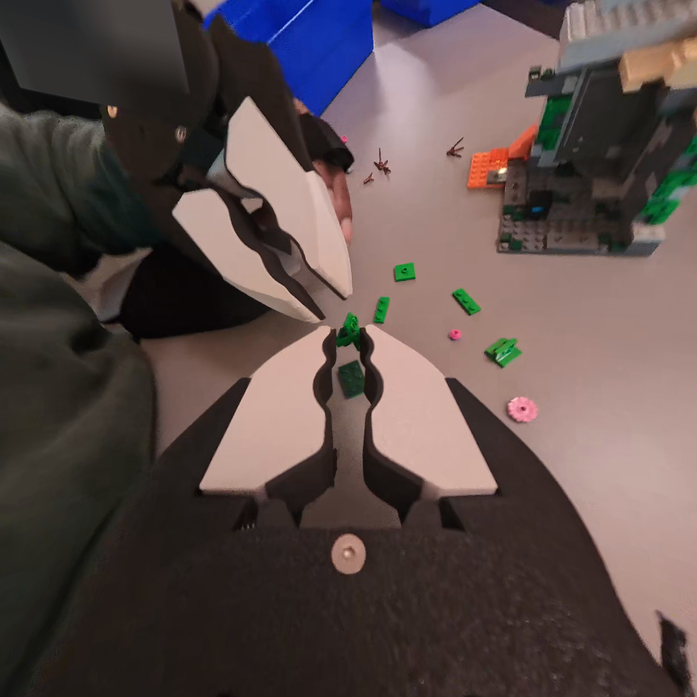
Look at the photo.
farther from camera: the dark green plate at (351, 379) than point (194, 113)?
Yes
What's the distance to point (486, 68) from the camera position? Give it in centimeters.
About 36.9 cm from the camera.
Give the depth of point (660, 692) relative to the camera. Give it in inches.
That's 1.5 in.
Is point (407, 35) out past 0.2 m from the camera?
Yes
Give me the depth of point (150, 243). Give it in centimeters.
Roughly 33.7 cm.
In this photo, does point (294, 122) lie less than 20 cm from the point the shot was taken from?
Yes
